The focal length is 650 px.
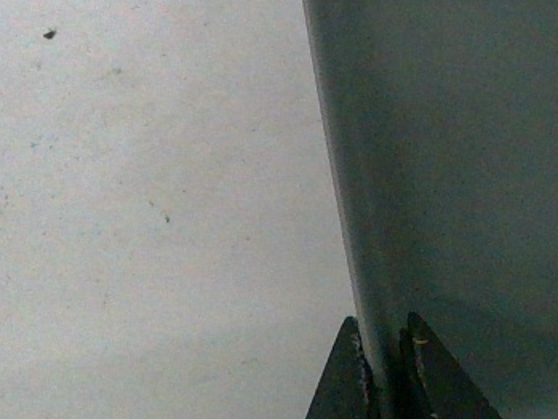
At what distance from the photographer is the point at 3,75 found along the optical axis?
138mm

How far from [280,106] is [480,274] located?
2.16 inches

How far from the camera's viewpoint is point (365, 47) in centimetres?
14.0

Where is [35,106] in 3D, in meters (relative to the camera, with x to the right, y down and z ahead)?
(-0.049, -0.021, 0.134)

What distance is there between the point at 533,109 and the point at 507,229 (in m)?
0.032

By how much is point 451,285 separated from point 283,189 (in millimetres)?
37

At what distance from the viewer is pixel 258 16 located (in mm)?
152

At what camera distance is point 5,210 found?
0.122m

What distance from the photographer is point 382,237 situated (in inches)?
4.60

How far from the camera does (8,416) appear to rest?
0.104 metres

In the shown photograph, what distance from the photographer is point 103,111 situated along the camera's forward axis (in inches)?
5.32

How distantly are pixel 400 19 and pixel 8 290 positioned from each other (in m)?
0.098

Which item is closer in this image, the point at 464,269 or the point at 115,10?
the point at 464,269

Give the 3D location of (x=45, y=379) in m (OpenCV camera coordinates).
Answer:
(-0.038, 0.028, 0.107)

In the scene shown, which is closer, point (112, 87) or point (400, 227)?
point (400, 227)

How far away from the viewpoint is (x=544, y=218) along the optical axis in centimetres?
12.0

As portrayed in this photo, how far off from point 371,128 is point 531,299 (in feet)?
0.147

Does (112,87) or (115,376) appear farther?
(112,87)

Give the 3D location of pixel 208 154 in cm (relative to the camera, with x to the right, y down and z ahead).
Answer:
(-1.4, -1.1, 13.1)

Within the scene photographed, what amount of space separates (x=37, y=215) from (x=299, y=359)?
0.055 meters

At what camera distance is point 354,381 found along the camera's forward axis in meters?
0.081
